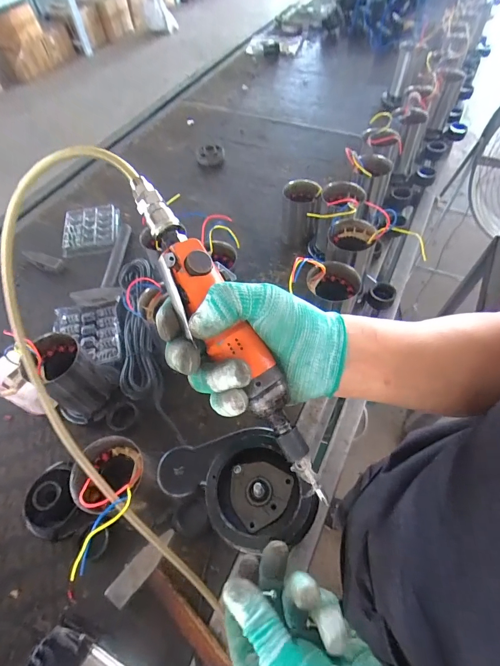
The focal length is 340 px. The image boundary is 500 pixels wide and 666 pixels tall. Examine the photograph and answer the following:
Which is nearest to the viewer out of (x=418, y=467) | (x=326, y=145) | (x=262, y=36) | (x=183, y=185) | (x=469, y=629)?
(x=469, y=629)

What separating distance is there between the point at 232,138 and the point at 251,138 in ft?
0.216

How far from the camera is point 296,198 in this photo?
0.850 m

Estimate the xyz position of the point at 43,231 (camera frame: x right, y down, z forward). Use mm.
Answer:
(-557, -274, 932)

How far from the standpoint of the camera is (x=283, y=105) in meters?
1.269

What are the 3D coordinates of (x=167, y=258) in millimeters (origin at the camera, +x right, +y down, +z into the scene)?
(-60, -54, 249)

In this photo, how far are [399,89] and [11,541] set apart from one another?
5.190 ft

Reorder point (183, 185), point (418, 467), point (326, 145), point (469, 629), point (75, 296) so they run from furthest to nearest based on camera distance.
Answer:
point (326, 145), point (183, 185), point (75, 296), point (418, 467), point (469, 629)

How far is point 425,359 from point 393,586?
203 millimetres

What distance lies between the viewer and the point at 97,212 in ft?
3.079

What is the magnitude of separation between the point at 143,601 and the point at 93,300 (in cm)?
57.8

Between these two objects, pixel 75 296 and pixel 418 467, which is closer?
pixel 418 467

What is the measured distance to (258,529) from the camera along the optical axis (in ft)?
1.142

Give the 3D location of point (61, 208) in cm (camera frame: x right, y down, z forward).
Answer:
(-53.8, -35.7, 98.5)

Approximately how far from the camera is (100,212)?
0.938 meters

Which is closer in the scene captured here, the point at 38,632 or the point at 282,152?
the point at 38,632

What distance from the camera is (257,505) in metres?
0.364

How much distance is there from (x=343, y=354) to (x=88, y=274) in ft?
2.583

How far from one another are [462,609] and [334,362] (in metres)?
0.174

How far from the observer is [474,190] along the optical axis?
1416mm

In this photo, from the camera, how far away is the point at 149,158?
1071 mm

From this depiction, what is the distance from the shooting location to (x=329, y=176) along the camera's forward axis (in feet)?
3.484

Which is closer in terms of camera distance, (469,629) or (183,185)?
(469,629)
